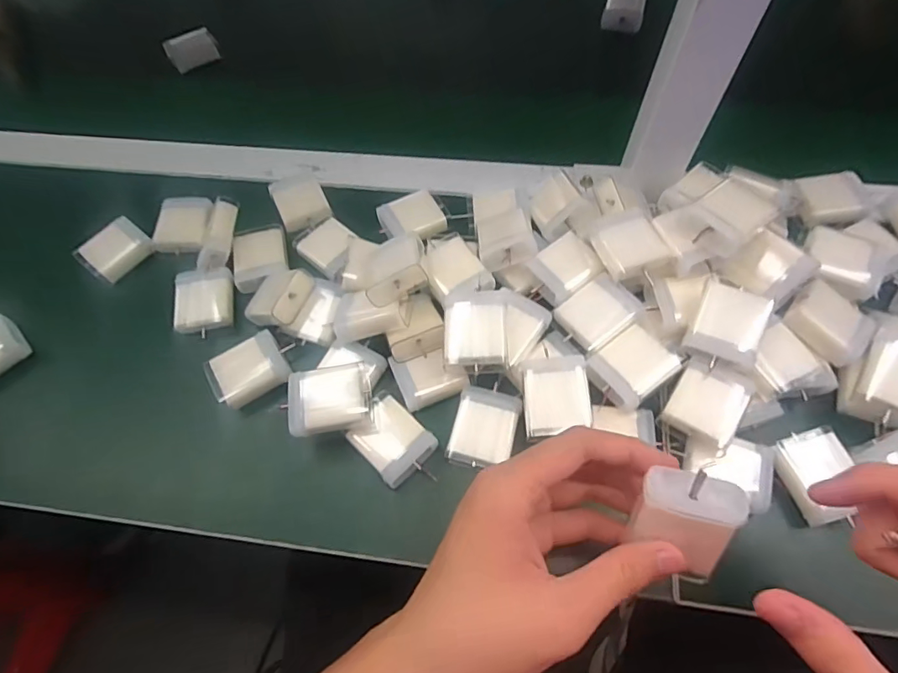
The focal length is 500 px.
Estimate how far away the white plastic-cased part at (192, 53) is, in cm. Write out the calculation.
Opposite edges: (168, 59), (216, 40)
True span: about 5.6 cm
Apparent span = sqrt((216 - 168)^2 + (59 - 40)^2) = 52 px
Distance = focal length * true span / apparent span = 500 * 5.6 / 52 = 53.8 cm
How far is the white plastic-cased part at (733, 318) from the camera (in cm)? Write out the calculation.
Opposite edges: (741, 288), (715, 358)
True span: about 4.7 cm
Apparent span = sqrt((741 - 715)^2 + (358 - 288)^2) = 75 px
Distance = focal length * true span / apparent span = 500 * 4.7 / 75 = 31.3 cm
